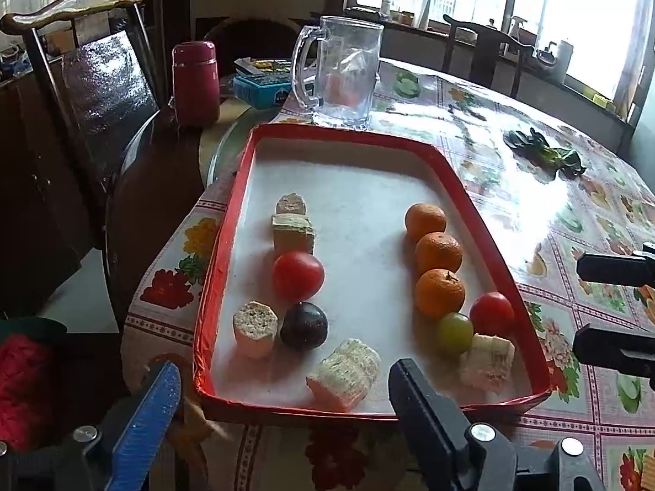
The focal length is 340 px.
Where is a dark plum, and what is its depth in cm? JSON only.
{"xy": [304, 325], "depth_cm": 18.1}
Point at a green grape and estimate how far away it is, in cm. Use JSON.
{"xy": [454, 329], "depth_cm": 18.4}
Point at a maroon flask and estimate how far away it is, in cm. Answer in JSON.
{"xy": [195, 83], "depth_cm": 42.9}
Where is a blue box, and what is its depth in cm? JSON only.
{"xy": [261, 87], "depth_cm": 43.8}
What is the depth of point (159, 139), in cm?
45.9
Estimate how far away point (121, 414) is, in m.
0.08
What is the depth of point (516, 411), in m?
0.15
